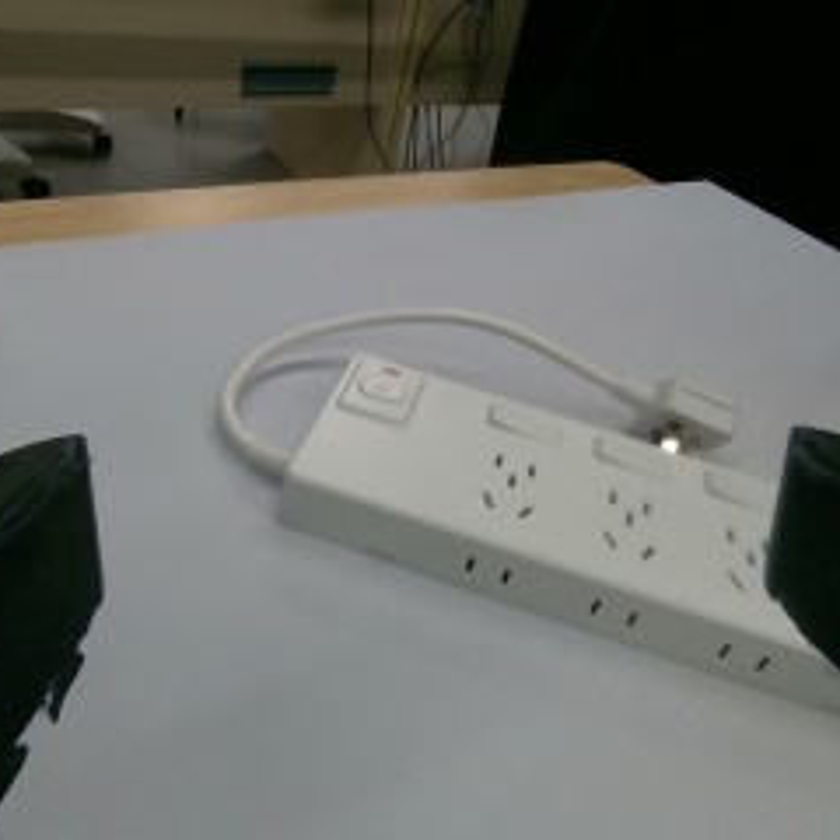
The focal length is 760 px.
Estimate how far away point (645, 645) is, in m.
0.26
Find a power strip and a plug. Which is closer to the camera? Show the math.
Power strip: at (596, 530), depth ≈ 26.6 cm
Plug: at (684, 421), depth ≈ 32.7 cm
Comparison: 26.6 < 32.7
Answer: power strip
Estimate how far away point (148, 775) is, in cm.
19.9
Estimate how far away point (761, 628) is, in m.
0.24
